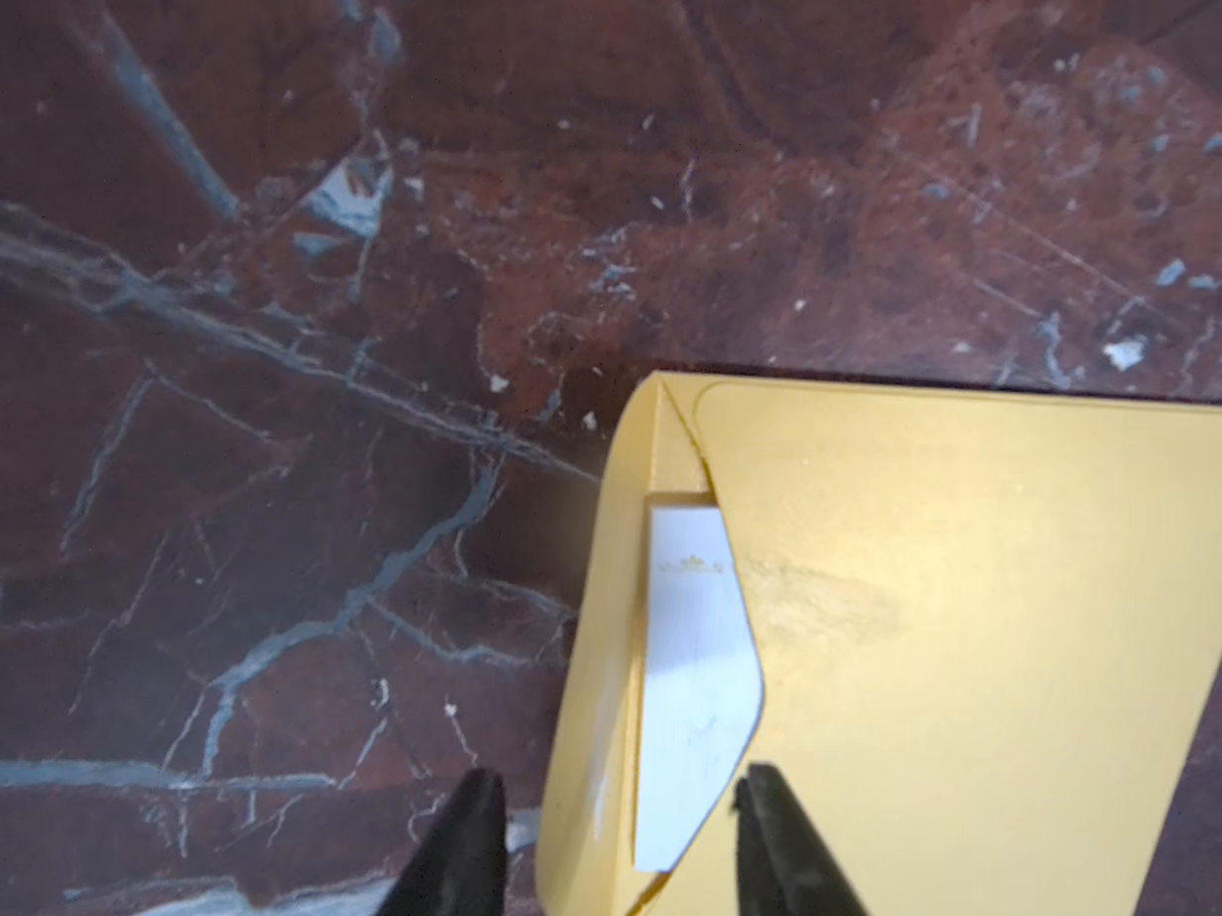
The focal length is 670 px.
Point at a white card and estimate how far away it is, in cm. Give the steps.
Position in the image: (700, 648)
Edges: (644, 687), (762, 693)
Apparent span = √((762 − 644)² + (693 − 687)²) = 118 px
Physical span ≈ 2.1 cm
Distance = focal length × physical span ÷ apparent span = 670 × 2.1 ÷ 118 = 11.9 cm
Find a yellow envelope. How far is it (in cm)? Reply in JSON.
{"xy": [996, 558], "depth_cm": 11.6}
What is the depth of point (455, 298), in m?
0.10
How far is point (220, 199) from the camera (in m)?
0.10
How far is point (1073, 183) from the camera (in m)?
0.10
